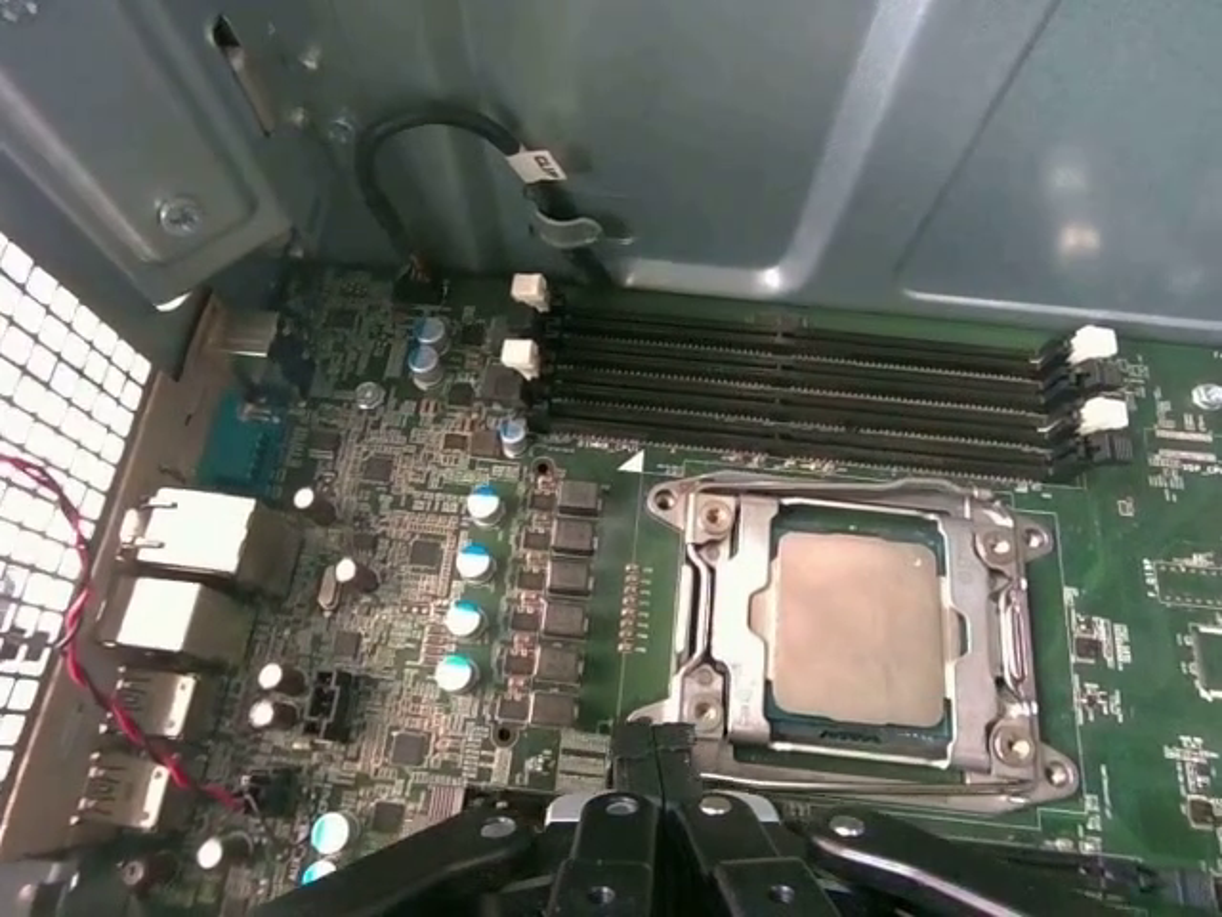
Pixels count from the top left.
[INFO] breadth of the pale silver cpu located at (860, 621): 39 millimeters
[INFO] estimated 3D distance, the pale silver cpu located at (860, 621) to the silver cpu cover located at (991, 633): 31 millimeters
[INFO] lens-to-silver cpu cover located at (991, 633) distance: 176 millimeters
